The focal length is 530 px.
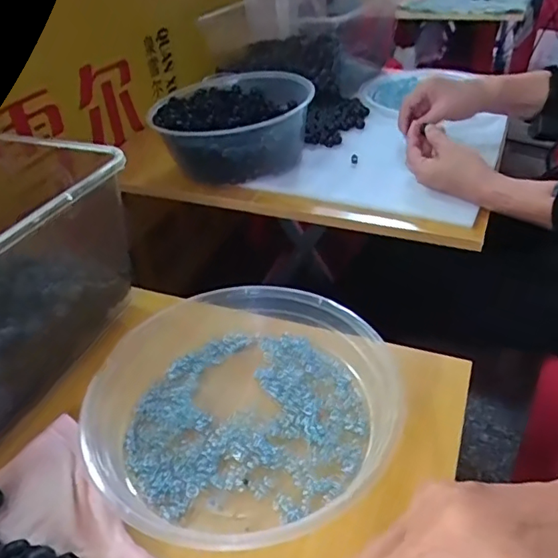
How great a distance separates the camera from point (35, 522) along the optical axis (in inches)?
12.67

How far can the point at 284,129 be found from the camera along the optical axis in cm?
70.0

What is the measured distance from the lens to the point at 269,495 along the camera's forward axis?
12.74 inches

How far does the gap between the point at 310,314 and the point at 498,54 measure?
8.224ft

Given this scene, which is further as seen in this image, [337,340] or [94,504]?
[337,340]

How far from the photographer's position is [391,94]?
0.910 m

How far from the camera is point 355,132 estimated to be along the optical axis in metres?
0.822

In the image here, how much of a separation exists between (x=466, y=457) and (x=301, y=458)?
694 millimetres

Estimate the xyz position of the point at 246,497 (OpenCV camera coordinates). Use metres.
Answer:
(-0.020, 0.135, 0.326)

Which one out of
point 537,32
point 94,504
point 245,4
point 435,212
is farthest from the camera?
point 537,32

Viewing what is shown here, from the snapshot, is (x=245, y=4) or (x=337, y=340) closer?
(x=337, y=340)

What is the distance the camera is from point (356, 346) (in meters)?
0.392

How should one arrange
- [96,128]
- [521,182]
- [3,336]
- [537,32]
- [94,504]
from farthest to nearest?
[537,32]
[96,128]
[521,182]
[3,336]
[94,504]

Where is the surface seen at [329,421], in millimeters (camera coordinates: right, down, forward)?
(35, 98, 362)

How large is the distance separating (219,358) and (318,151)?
0.458 meters

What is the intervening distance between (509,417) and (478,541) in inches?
37.56

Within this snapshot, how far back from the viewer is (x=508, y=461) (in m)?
0.923

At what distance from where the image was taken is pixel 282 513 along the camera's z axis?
31.1 centimetres

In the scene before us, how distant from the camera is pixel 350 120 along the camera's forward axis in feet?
2.765

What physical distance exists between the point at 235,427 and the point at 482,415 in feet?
2.563

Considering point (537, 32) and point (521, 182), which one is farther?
point (537, 32)

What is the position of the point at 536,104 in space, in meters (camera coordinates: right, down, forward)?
(0.350, -0.238, 0.718)

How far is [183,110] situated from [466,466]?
0.737 m
